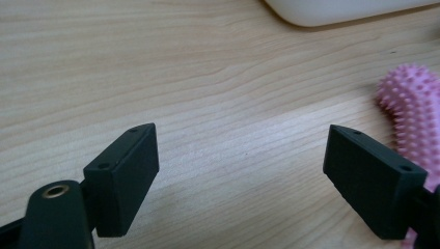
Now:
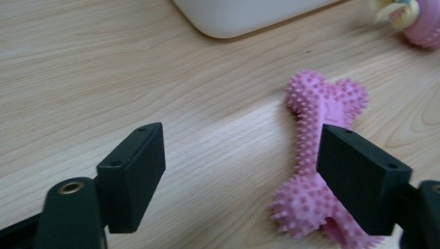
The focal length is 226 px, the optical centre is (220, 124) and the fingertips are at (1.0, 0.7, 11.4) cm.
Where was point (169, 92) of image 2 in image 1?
[248, 71]
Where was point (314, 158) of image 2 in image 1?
[426, 159]
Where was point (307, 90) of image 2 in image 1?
[415, 85]
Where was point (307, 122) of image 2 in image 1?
[416, 120]
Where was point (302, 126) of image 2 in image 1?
[407, 123]
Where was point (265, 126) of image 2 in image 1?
[352, 120]
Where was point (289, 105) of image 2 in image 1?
[381, 101]
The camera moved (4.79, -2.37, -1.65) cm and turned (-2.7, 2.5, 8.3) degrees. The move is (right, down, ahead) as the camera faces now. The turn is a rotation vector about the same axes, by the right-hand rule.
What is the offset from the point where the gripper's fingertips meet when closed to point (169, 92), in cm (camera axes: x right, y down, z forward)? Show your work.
In image 1: (248, 71)
Lens distortion: small
Without the rotation = (248, 71) rotated by (2.7, -2.5, -8.3) degrees = (230, 57)
Shift in x = 230 - 169 = 61 px
Pixels from centre = 230 - 220 = 10 px
Depth = (focal length * move right - pixels from centre * move ahead) / shift = (226 * 4.79 - 10 * (-1.65)) / 61 = (1082.54 - (-16.5)) / 61 = 1099.04 / 61 = 18.0 cm
Right of the camera = (x - centre x) * depth / focal length = (169 - 220) * 18.0 / 226 = -4.1 cm
Down from the camera = (y - centre y) * depth / focal length = (92 - 124) * 18.0 / 226 = -2.5 cm
Offset = (right, down, depth) - fingertips = (-4.1, -2.5, 18.0) - (1.0, 0.7, 11.4) = (-5.1, -3.2, 6.6) cm
Between the fingers? no
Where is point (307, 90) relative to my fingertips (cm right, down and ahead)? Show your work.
In image 1: (415, 85)
Lens distortion: small
Without the rotation = (415, 85) rotated by (2.7, -2.5, -8.3) degrees = (392, 49)
Shift in x = 392 - 307 = 85 px
Pixels from centre = 392 - 220 = 172 px
Depth = (focal length * move right - pixels from centre * move ahead) / shift = (226 * 4.79 - 172 * (-1.65)) / 85 = (1082.54 - (-283.8)) / 85 = 1366.34 / 85 = 16.1 cm
Right of the camera = (x - centre x) * depth / focal length = (307 - 220) * 16.1 / 226 = 6.2 cm
Down from the camera = (y - centre y) * depth / focal length = (90 - 124) * 16.1 / 226 = -2.4 cm
Offset = (right, down, depth) - fingertips = (6.2, -2.4, 16.1) - (1.0, 0.7, 11.4) = (5.2, -3.1, 4.7) cm
Between the fingers? no
